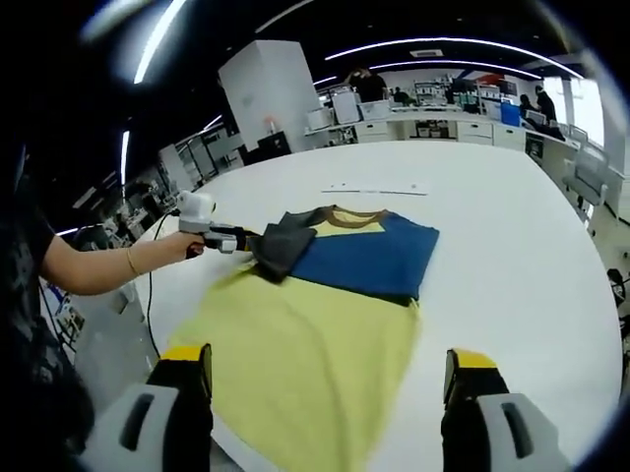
- Let me know whether the spot at pixel (x=170, y=303) is farther from the camera than 0.94 metres. (Y/N)
= N
- Can you tell how far the spot at pixel (x=348, y=174) is from the camera (meters)? Leave out the unit.
= 0.635
- Please tell me the depth of the spot at pixel (x=284, y=146) as seen from the camera. (in meters) Leave out the unit.
= 2.457
- quick check: the spot at pixel (x=283, y=144) or the spot at pixel (x=416, y=398) closer to cam?
= spot at pixel (x=416, y=398)
- Distance of the spot at pixel (x=361, y=269) from the lens (meters)? Leave out the unit.
= 0.295
- depth from camera for the spot at pixel (x=349, y=355)
(in meters) Leave out the unit.
= 0.205
- Calculate the distance from the spot at pixel (x=348, y=174) to the spot at pixel (x=284, y=146). (in meters) Leave out the unit.
= 2.241
